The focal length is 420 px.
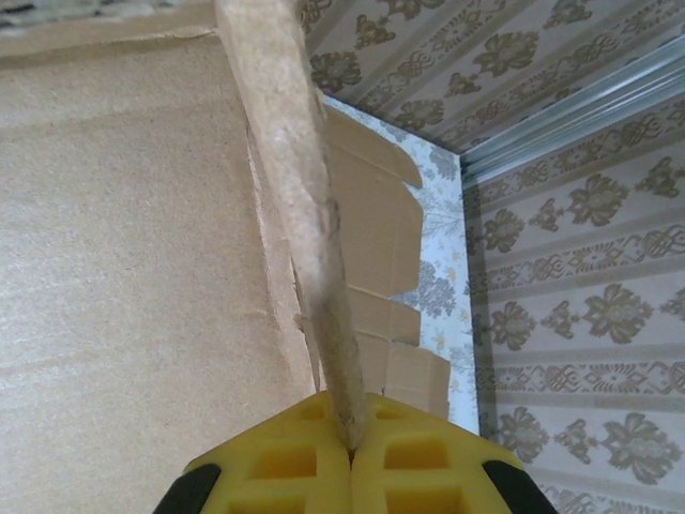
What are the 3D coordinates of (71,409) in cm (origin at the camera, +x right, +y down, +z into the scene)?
(-10.4, 5.8, 15.6)

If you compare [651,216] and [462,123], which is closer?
[651,216]

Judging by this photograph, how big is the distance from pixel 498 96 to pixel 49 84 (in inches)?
20.49

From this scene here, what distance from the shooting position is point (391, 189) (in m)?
0.534

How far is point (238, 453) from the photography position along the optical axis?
0.220 feet

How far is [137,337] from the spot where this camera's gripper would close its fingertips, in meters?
0.100

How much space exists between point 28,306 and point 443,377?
445 mm

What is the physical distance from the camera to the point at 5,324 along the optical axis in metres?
0.145

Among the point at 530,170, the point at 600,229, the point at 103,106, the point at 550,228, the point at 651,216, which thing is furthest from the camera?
the point at 530,170

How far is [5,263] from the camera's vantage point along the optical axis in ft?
0.462

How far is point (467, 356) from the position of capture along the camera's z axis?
1.791 feet

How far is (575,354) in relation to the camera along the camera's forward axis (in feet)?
1.645

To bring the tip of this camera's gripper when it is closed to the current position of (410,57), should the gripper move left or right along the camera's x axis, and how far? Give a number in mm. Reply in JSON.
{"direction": "right", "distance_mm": 72}

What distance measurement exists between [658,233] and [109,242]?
1.720 ft

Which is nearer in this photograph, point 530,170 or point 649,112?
point 649,112

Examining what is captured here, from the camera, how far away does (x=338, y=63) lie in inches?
18.93

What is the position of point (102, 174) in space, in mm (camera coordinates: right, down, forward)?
(-82, -28, 140)

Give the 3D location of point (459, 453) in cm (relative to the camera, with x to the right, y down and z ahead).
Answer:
(1.8, 3.1, 6.6)

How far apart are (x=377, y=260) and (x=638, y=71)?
0.368 meters

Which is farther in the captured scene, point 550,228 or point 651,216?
point 550,228

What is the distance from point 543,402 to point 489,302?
155mm

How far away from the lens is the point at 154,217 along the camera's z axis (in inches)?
5.78

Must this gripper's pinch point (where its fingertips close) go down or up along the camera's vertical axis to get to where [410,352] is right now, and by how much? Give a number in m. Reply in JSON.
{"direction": "down", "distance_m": 0.076}

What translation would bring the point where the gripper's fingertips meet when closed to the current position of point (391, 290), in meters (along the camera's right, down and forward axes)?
(0.052, 0.004, 0.400)

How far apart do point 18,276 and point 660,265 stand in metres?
0.543

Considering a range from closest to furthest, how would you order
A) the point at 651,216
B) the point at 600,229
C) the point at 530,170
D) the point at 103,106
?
the point at 103,106
the point at 651,216
the point at 600,229
the point at 530,170

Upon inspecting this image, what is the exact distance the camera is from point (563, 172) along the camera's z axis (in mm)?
558
